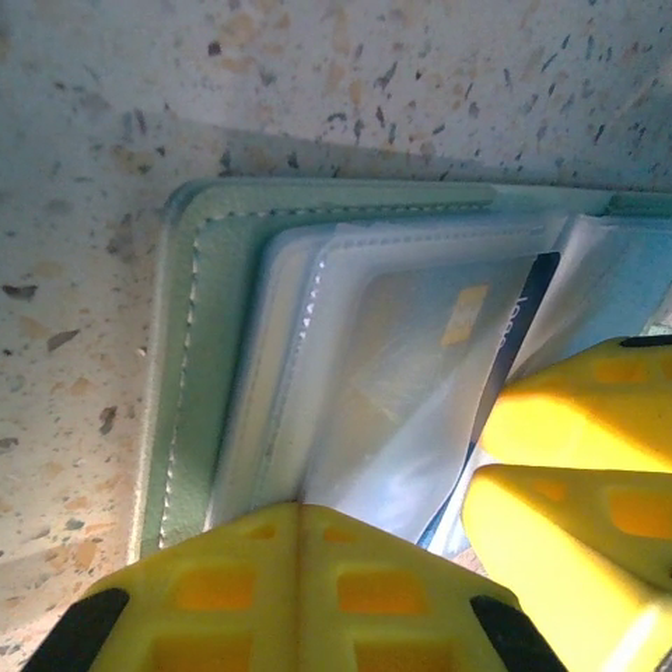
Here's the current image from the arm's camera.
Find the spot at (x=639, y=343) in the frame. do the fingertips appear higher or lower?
lower

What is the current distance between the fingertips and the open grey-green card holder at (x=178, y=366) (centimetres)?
4.1 cm

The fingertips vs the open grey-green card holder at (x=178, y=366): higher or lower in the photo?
lower

